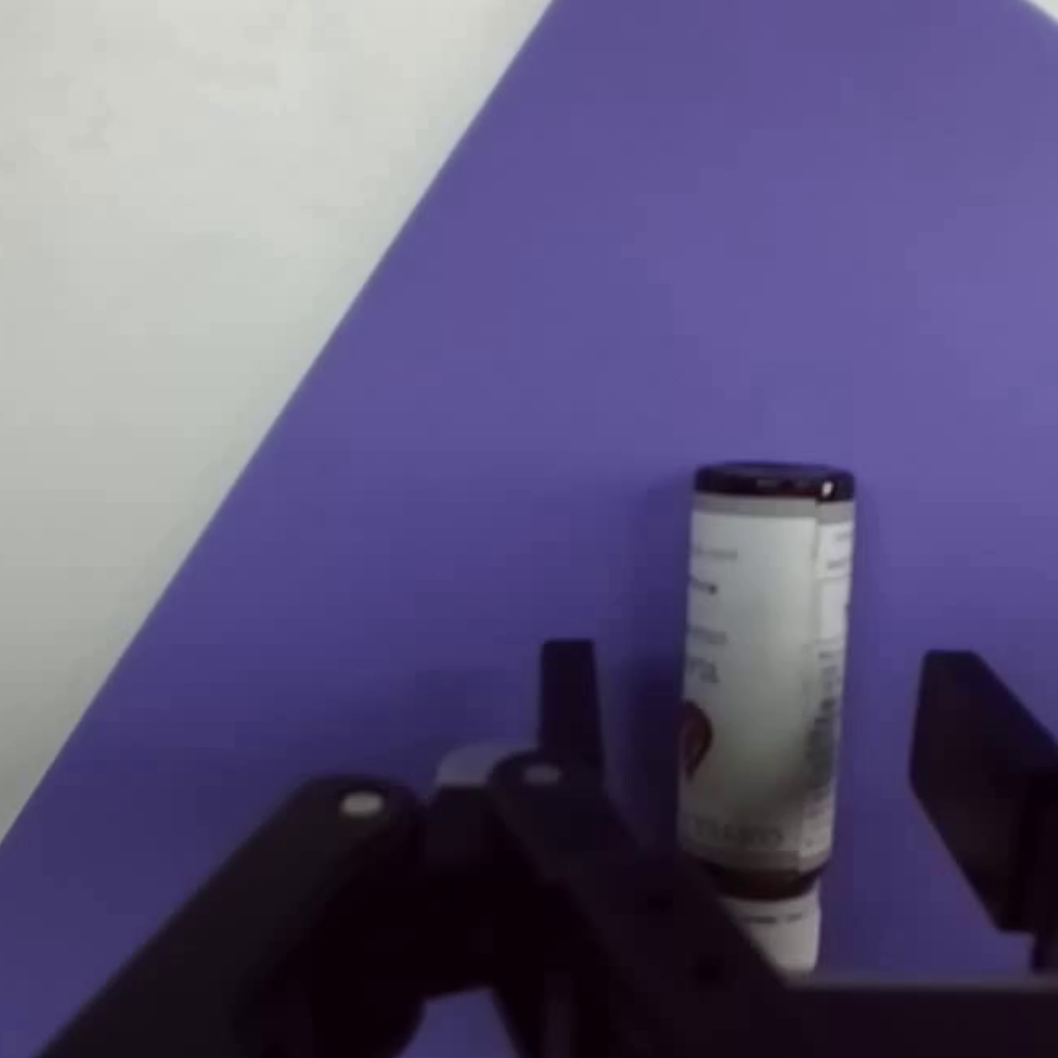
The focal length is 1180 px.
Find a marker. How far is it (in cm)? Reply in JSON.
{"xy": [765, 675], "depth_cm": 17.8}
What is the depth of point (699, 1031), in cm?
8.1
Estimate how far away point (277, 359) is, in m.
0.191
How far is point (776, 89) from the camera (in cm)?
17.9
